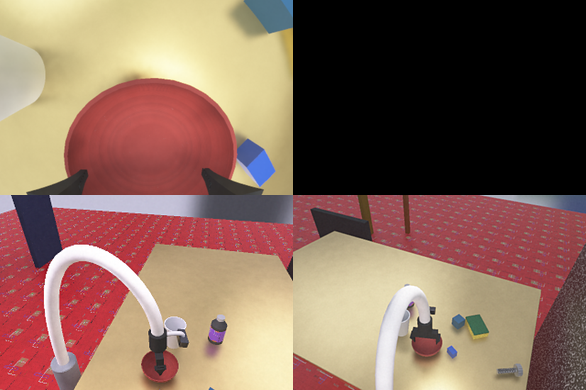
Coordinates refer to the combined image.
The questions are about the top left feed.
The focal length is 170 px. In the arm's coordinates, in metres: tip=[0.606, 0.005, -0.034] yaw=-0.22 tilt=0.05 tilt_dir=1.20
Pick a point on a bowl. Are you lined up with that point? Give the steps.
Bowl: at (149, 149)
Spot straight below the gripper: (144, 153)
Offset right in the image ≈ 0.005 m
Offset up in the image ≈ 0.005 m
Image right, in the arm's axes = (cos(yaw), sin(yaw)) = (cos(-0.22), sin(-0.22)) = (0.976, -0.218)
Image up, in the arm's axes = (-sin(yaw), cos(yaw)) = (0.218, 0.976)
Move = offset right · image right + offset up · image up = 0.005 · (0.976, -0.218) + 0.005 · (0.218, 0.976) = (0.006, 0.004) m
New position = tip + move = (0.606, 0.005) + (0.006, 0.004) = (0.612, 0.009) m
Distance to move = √(0.006² + 0.004²) = 0.007 m
Lined up (within 0.02 m)? 0.007 < 0.02, so yes
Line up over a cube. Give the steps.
Cube: at (279, 2)
Spot straight below the gripper: (144, 153)
Offset right in the image ≈ 0.115 m
Offset up in the image ≈ 0.138 m
Image right, in the arm's axes = (cos(yaw), sin(yaw)) = (cos(-0.22), sin(-0.22)) = (0.976, -0.218)
Image up, in the arm's axes = (-sin(yaw), cos(yaw)) = (0.218, 0.976)
Move = offset right · image right + offset up · image up = 0.115 · (0.976, -0.218) + 0.138 · (0.218, 0.976) = (0.142, 0.110) m
New position = tip + move = (0.606, 0.005) + (0.142, 0.110) = (0.748, 0.115) m
Distance to move = √(0.142² + 0.110²) = 0.180 m
Lined up before the move (within 0.02 m)? 0.180 ≥ 0.02, so no
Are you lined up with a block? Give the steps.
Block: at (255, 161)
Spot straight below the gripper: (144, 153)
Offset right in the image ≈ 0.100 m
Offset up in the image ≈ -0.004 m
Image right, in the arm's axes = (cos(yaw), sin(yaw)) = (cos(-0.22), sin(-0.22)) = (0.976, -0.218)
Image up, in the arm's axes = (-sin(yaw), cos(yaw)) = (0.218, 0.976)
Move = offset right · image right + offset up · image up = 0.100 · (0.976, -0.218) + (-0.004) · (0.218, 0.976) = (0.097, -0.026) m
New position = tip + move = (0.606, 0.005) + (0.097, -0.026) = (0.703, -0.021) m
Distance to move = √(0.097² + (-0.026)²) = 0.100 m
Lined up (within 0.02 m)? 0.100 ≥ 0.02, so no
